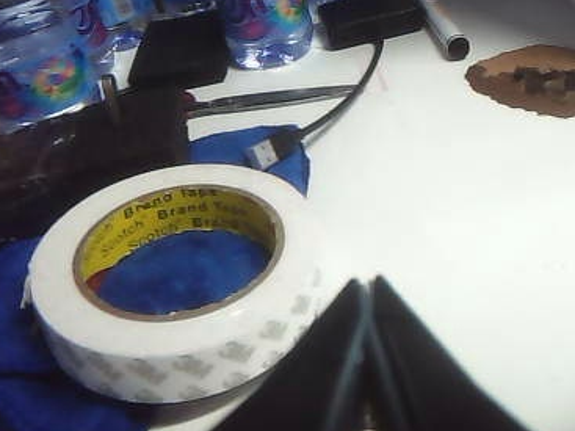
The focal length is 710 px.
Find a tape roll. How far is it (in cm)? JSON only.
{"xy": [185, 356], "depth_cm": 25.3}
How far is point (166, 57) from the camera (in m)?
0.53
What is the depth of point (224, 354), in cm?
25.9
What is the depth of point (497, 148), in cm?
39.8
